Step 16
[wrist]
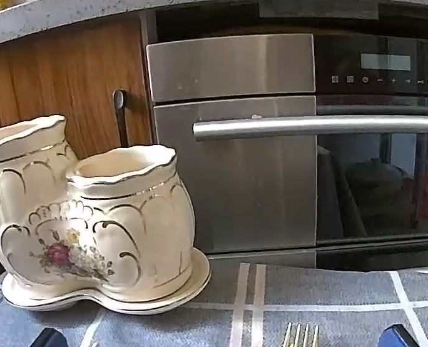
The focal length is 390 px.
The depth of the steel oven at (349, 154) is 18.9 in.
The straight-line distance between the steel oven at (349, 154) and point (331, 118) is 3.1 in.
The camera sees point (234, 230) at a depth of 20.4 in.
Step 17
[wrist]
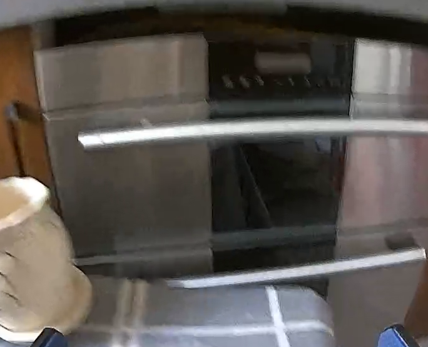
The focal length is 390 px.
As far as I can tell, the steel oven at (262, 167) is 20.1 in from the camera.
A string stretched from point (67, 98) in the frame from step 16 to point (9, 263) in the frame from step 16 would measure 10.6 in.
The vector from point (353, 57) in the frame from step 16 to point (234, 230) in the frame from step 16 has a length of 11.0 in.
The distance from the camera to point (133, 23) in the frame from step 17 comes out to 19.3 in.
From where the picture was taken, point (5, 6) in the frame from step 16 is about 35.6 in away.
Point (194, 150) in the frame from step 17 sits 19.2 in from the camera.
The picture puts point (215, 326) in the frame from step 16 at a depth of 10.5 in.
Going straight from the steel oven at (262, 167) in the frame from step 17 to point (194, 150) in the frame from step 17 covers 3.7 in.
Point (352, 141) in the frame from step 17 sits 20.2 in from the camera.
